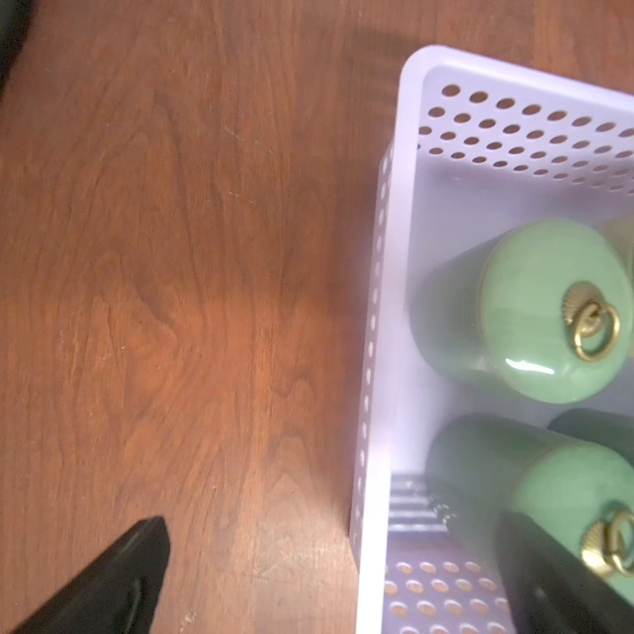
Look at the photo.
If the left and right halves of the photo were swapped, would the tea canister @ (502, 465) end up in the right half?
no
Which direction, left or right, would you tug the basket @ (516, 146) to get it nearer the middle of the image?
left
